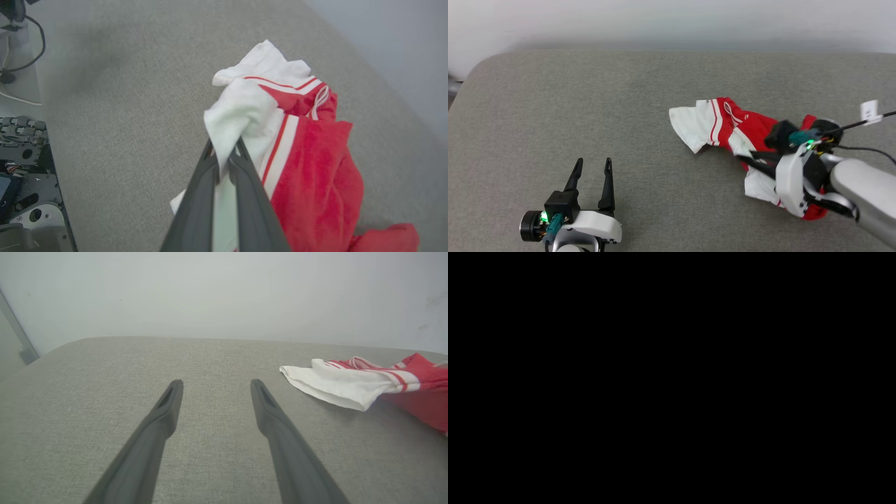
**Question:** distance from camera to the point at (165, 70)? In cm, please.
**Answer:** Approximately 23.5 cm.

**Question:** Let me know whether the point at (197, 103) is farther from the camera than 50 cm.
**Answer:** No.

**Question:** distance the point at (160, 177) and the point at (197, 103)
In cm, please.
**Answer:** Approximately 9.7 cm.

